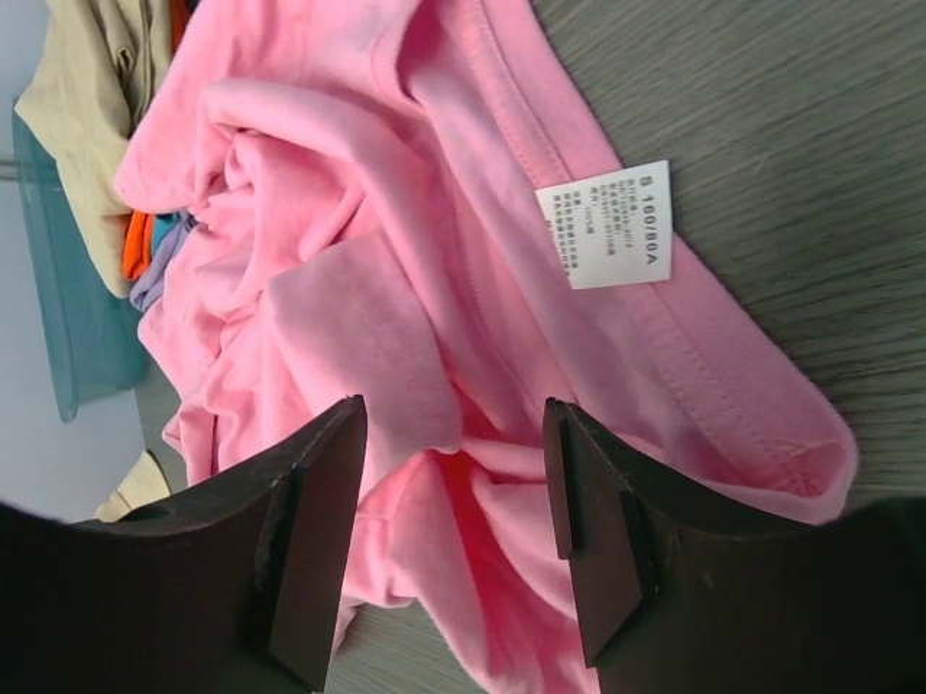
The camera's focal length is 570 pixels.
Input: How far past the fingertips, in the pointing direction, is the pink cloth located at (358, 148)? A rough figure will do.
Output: about 9 centimeters
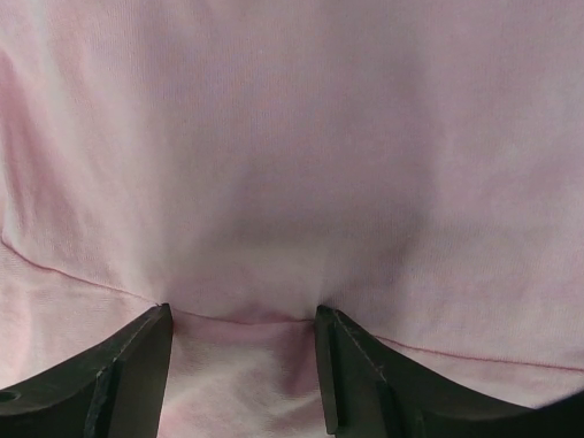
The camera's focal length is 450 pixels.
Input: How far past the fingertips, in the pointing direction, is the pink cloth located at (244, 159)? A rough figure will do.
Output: about 3 centimeters
